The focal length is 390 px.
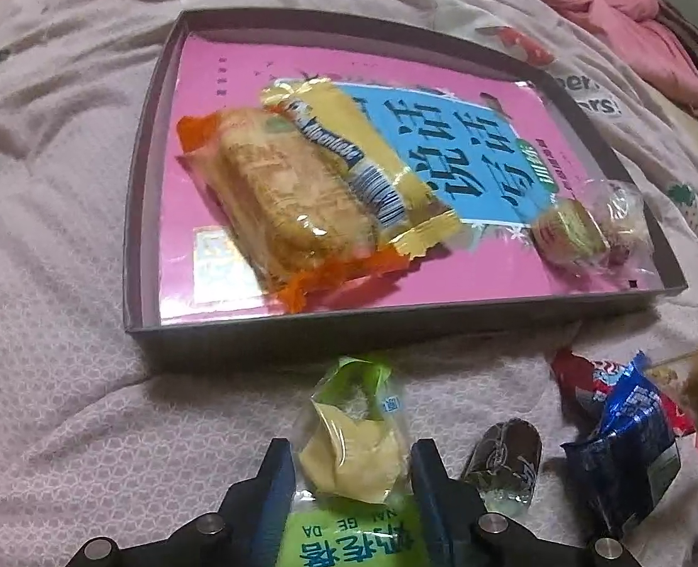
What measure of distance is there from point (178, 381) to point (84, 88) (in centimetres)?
18.7

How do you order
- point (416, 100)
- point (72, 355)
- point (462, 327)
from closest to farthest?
point (72, 355), point (462, 327), point (416, 100)

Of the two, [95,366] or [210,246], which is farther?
[210,246]

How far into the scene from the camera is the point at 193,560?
57 mm

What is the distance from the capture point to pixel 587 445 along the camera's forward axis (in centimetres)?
12.1

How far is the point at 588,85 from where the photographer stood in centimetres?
31.5

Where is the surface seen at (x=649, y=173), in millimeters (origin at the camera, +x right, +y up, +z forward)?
(298, 128, 295)

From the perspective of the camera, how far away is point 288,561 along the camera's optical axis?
0.09 meters

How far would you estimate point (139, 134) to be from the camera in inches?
4.94

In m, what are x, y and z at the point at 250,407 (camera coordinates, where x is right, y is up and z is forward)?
(-0.032, -0.039, 0.118)

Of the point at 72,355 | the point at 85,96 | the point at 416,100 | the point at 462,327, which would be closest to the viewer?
the point at 72,355

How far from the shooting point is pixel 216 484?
0.10m

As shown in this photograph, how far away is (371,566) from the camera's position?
93 mm

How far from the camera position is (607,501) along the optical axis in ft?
0.37

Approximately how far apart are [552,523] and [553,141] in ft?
0.87

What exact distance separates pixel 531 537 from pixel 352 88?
23.9 cm

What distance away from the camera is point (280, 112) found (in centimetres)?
17.4

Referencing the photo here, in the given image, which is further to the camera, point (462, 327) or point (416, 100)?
point (416, 100)

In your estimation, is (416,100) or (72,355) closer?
(72,355)

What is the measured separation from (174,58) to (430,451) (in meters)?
0.23

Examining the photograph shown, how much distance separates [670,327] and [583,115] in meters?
0.18

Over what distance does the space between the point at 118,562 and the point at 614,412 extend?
0.17 metres

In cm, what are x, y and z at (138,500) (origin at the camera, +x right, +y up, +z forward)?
(-6.5, -6.2, 9.0)
